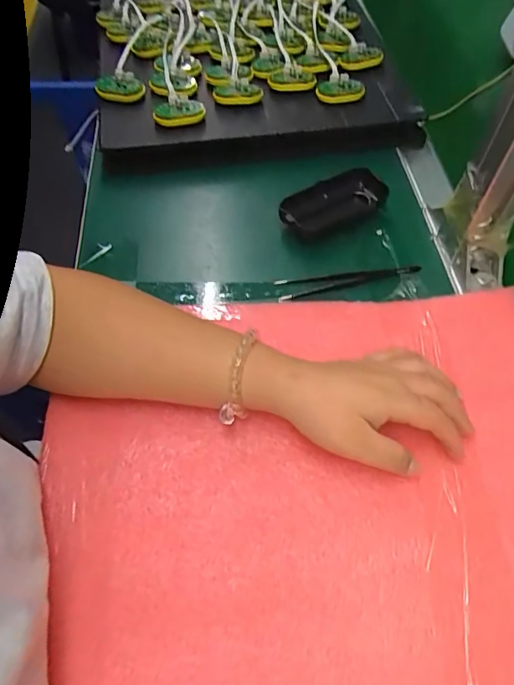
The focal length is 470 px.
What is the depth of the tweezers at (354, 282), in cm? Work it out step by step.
Edge pixels: (275, 285), (421, 268)
Actual span parallel to the image plane ≈ 13.3 cm
Span in pixels = sqrt((421 - 275)^2 + (285 - 268)^2) = 147 px
Depth = focal length * actual span / span in pixels = 470 * 13.3 / 147 = 42.5 cm
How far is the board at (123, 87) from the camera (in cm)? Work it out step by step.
Edge pixels: (94, 87), (145, 88)
Actual span parallel to the image plane ≈ 5.8 cm
Span in pixels = sqrt((145 - 94)^2 + (88 - 87)^2) = 51 px
Depth = focal length * actual span / span in pixels = 470 * 5.8 / 51 = 53.5 cm
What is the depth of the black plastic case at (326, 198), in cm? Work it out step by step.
Edge pixels: (284, 225), (384, 183)
Actual span parallel to the image plane ≈ 10.8 cm
Span in pixels = sqrt((384 - 284)^2 + (225 - 183)^2) = 108 px
Depth = focal length * actual span / span in pixels = 470 * 10.8 / 108 = 47.0 cm
